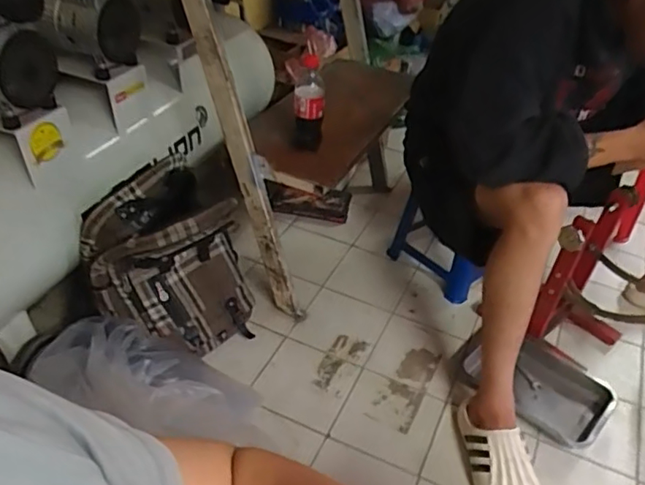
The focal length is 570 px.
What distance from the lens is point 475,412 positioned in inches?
42.67

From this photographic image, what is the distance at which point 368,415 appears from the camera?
46.27 inches

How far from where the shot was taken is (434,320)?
4.519 feet

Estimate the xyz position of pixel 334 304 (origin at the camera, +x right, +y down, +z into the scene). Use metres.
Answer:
(0.030, 0.152, 1.394)

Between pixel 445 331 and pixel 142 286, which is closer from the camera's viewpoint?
pixel 142 286

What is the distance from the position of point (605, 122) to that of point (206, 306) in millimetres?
877

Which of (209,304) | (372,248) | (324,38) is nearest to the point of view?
(209,304)

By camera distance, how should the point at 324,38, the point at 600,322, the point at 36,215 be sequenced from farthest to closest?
the point at 324,38, the point at 600,322, the point at 36,215

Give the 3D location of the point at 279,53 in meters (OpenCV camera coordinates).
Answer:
(-0.140, -0.613, 1.896)

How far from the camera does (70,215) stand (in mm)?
1023

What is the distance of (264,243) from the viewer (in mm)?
1236

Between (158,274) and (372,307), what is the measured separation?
1.730 feet

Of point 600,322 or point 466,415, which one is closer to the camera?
point 466,415

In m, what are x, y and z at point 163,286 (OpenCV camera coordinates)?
(-0.313, 0.087, 1.133)

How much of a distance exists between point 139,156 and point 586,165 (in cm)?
85.9

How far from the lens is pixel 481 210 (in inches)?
42.32

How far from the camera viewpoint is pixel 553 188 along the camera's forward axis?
3.073 feet

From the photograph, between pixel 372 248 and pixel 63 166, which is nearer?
pixel 63 166

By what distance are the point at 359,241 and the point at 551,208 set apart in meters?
0.71

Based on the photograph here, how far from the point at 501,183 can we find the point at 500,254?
130 millimetres

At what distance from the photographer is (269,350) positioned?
1.25 meters

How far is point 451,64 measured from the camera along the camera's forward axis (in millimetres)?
1090

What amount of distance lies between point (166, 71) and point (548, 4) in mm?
786
